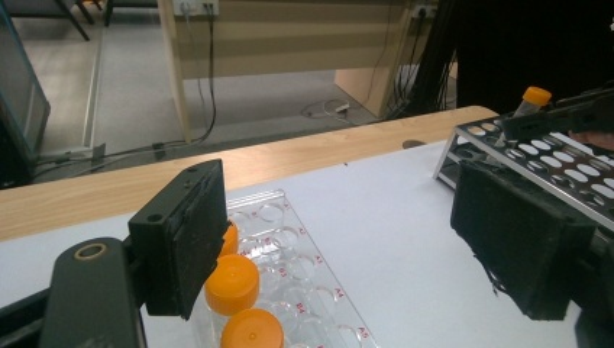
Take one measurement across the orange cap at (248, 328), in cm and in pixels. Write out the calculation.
Real size ≈ 1.9 cm
Endpoints: (225, 328), (281, 328)
Apparent size = 281 - 225 = 56 px
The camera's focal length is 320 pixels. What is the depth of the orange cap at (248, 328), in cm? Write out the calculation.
Depth = focal length · real size / apparent size = 320 · 1.9 / 56 = 10.9 cm
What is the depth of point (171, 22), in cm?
123.6
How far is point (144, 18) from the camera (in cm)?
336.6
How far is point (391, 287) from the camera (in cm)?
26.2
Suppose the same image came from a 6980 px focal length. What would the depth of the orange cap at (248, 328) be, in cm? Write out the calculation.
Depth = focal length · real size / apparent size = 6980 · 1.9 / 56 = 236.8 cm
